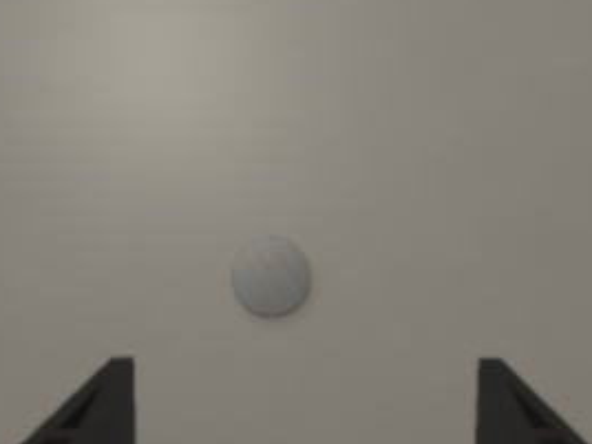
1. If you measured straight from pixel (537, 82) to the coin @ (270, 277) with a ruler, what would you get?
~8.7cm
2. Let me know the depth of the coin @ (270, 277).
~22.3cm
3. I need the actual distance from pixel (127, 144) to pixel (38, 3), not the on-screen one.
~4.9cm
